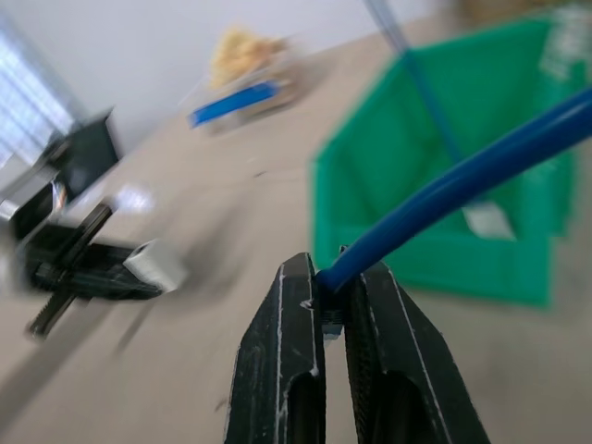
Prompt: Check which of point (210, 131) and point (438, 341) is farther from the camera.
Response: Point (210, 131), by depth.

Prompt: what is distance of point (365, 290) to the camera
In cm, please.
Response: Its depth is about 7.4 cm.

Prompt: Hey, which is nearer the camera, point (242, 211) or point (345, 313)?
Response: Should be point (345, 313).

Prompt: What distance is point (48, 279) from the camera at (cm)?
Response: Somewhere near 25.9 cm.

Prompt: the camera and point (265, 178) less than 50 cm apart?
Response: yep

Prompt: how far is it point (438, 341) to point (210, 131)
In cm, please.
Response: That's roughly 57.1 cm.

